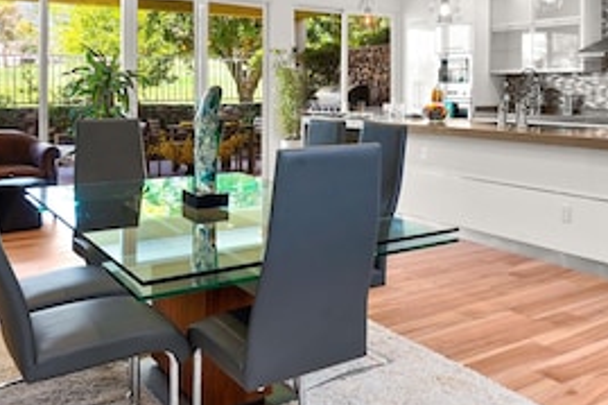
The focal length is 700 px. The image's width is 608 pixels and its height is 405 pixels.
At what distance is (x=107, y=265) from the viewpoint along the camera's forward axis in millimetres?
2250

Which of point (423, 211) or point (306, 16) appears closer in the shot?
point (423, 211)

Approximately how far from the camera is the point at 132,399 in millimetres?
2793

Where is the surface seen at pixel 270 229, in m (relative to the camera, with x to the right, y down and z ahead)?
(-0.08, 0.06, 1.96)

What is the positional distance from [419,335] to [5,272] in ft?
6.32

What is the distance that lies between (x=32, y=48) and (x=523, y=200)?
4948 millimetres

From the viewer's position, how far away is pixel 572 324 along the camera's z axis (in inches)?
135

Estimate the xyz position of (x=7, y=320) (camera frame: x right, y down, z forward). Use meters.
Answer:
(-0.80, 0.31, 2.14)

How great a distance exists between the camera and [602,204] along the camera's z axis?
4.03 meters

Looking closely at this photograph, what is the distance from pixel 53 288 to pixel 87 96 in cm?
483

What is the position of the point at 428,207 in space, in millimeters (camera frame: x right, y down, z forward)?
(991, 26, 5485)

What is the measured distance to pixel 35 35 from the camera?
701 cm

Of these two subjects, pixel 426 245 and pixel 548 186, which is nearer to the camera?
pixel 426 245

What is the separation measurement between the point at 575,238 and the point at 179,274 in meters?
2.98

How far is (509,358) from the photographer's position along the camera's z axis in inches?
120

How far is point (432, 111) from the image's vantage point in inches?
222

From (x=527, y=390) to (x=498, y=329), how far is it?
68 centimetres

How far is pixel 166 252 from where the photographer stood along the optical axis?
7.56ft

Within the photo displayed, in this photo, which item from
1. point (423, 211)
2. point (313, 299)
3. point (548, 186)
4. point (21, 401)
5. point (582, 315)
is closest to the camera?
point (313, 299)

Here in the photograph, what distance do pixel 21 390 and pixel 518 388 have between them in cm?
190

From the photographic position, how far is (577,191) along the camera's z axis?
4182 mm

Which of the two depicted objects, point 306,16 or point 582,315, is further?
point 306,16

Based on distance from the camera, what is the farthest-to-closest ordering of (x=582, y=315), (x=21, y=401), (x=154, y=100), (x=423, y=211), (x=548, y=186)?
1. (x=154, y=100)
2. (x=423, y=211)
3. (x=548, y=186)
4. (x=582, y=315)
5. (x=21, y=401)
